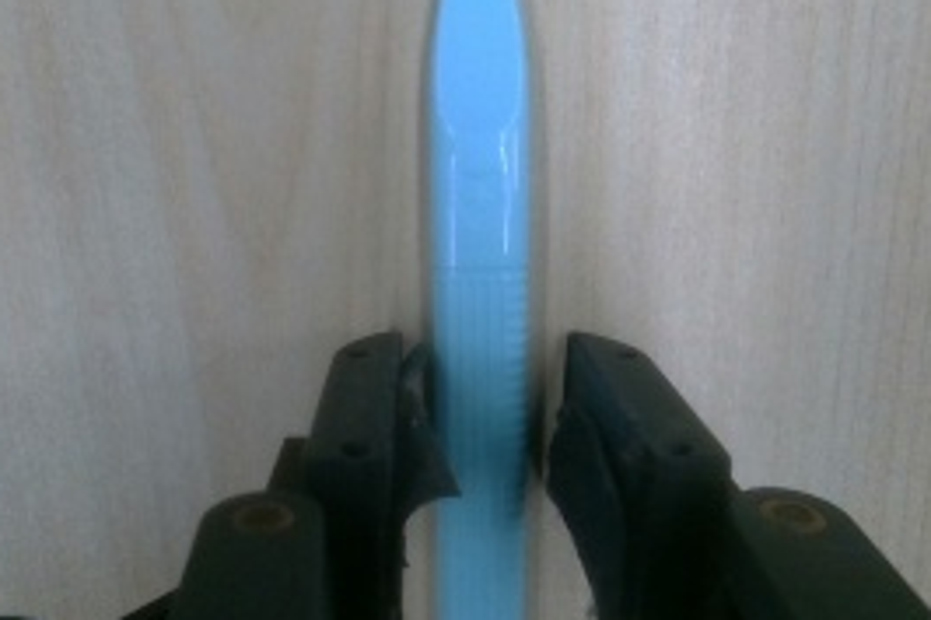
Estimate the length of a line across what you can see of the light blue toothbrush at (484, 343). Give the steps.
True size ≈ 1.1 cm
Endpoints: (435, 343), (526, 343)
Size in pixels = 526 - 435 = 91 px
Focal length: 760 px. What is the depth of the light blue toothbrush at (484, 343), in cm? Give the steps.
Distance = focal length × true size / size in pixels = 760 × 1.1 / 91 = 9.2 cm
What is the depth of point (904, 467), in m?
0.115
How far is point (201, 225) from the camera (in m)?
0.107
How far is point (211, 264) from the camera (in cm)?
10.9
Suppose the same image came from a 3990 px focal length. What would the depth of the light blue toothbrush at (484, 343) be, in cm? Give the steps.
Distance = focal length × true size / size in pixels = 3990 × 1.1 / 91 = 48.2 cm
